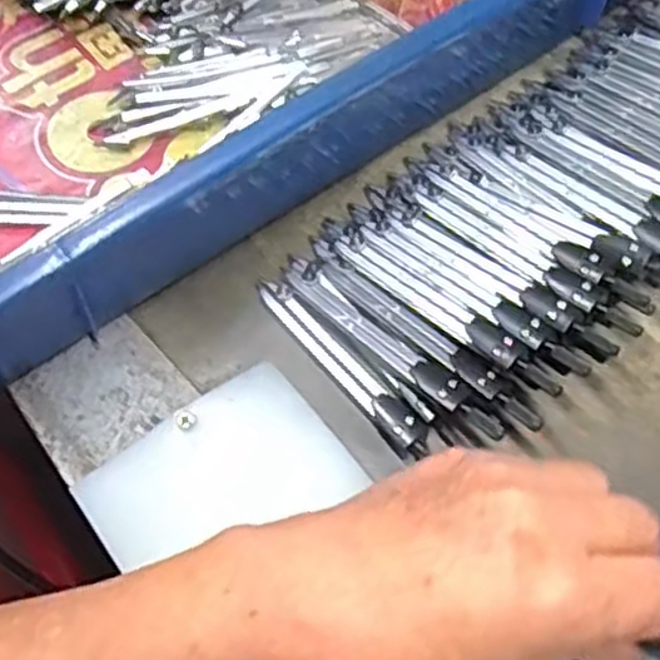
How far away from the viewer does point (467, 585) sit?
0.23 meters

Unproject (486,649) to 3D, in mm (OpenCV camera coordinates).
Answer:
(39, 80, 231)

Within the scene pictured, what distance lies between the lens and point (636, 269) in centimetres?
34.8

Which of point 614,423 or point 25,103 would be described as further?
point 25,103

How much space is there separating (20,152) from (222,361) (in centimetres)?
15.6

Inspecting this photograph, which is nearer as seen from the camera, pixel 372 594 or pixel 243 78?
pixel 372 594

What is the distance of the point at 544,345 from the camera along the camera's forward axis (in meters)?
0.33

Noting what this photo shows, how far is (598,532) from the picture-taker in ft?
0.81

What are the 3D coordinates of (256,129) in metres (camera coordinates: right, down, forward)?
(-0.029, -0.079, 0.329)

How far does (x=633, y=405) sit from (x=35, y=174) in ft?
0.94

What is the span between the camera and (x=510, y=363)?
1.074 feet

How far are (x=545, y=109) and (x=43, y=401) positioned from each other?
265 millimetres

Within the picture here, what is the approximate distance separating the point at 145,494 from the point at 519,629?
156mm

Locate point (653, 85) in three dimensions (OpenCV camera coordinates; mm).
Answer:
(150, -115, 400)

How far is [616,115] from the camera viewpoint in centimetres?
39.5

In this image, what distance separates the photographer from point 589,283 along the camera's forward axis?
34.2cm

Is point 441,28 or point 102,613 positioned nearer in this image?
point 102,613

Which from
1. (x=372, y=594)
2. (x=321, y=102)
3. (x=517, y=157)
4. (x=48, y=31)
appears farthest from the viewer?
(x=48, y=31)

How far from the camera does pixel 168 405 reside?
13.98 inches

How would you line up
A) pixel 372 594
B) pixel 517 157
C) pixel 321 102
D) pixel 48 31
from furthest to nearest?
pixel 48 31
pixel 517 157
pixel 321 102
pixel 372 594

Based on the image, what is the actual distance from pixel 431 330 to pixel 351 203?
8.4cm

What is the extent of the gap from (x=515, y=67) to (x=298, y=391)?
0.705 ft

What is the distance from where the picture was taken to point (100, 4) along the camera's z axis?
44.0cm
